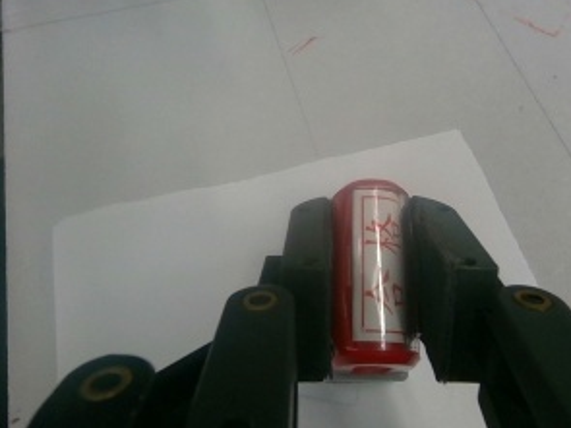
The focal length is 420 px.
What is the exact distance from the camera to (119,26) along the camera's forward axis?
0.182m

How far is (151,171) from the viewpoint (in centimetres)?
15.5

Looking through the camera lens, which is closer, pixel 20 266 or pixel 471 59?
pixel 20 266

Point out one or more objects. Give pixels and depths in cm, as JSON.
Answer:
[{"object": "red stamp", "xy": [370, 270], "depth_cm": 7.4}]

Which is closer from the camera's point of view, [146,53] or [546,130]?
[546,130]

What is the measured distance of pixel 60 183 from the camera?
0.155 m

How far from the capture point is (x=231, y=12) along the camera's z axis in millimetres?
182

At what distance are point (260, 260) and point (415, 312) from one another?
0.238 ft

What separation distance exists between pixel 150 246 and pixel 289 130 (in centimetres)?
6.3

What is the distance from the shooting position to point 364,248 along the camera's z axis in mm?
76

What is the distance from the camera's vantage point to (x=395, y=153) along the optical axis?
15.0 cm

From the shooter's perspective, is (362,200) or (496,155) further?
(496,155)

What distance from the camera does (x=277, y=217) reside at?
0.143m

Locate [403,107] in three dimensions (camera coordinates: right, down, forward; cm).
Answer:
(4.6, -4.1, 15.8)

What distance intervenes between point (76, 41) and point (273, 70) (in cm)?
8.2

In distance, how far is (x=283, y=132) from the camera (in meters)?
0.157

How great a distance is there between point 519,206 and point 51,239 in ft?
0.523

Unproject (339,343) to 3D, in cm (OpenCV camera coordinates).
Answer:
(0.9, 2.2, 7.2)
